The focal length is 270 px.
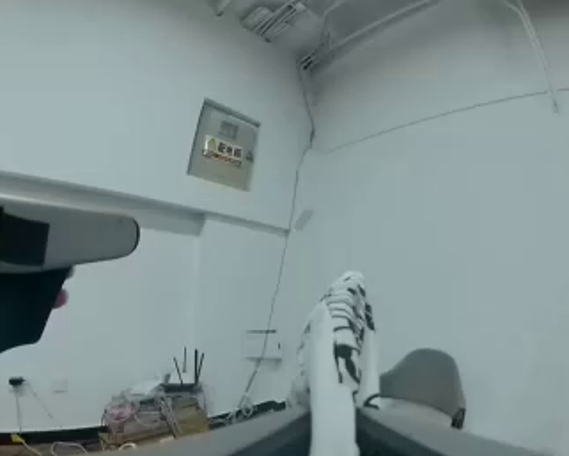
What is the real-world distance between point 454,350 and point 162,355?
5.775 ft

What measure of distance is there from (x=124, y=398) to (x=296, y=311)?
1.343 metres

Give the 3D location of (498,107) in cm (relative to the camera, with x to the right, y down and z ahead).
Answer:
(113.7, -72.4, 116.9)

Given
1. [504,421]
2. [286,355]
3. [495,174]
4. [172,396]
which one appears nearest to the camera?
[504,421]

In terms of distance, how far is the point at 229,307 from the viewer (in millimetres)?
1851

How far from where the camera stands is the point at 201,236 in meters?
1.842

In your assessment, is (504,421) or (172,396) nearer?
(504,421)

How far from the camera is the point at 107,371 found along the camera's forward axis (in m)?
1.368

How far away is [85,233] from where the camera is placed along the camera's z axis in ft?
0.384

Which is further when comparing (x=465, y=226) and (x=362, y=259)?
(x=362, y=259)

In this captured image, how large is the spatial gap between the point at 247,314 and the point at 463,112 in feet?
6.446

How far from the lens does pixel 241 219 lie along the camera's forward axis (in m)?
1.960

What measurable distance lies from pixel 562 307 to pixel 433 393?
2.391ft

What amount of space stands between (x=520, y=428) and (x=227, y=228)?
2.093 m

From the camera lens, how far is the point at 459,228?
1225mm

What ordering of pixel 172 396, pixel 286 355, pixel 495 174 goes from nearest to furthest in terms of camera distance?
pixel 495 174
pixel 172 396
pixel 286 355

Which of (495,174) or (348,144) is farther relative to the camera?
(348,144)

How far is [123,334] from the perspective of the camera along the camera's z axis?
1.475 m

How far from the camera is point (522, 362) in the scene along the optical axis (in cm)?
80.8

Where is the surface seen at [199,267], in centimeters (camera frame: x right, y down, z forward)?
(-57.5, 25.0, 178.5)

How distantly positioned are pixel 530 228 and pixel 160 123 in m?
2.142

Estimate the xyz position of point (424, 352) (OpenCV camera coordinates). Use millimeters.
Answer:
(708, 624, 1145)

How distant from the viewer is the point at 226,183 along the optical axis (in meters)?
1.918
